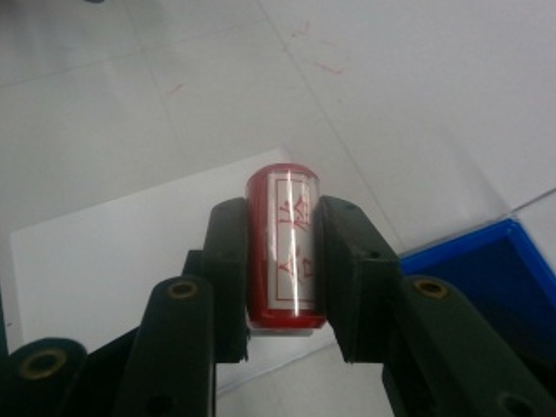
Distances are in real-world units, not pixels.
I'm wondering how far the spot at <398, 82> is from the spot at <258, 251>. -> around 0.205 metres
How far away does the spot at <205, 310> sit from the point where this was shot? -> around 0.065 metres
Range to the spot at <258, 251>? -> around 0.092 metres
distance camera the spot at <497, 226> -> around 0.196 metres
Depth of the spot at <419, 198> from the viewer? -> around 0.217 metres
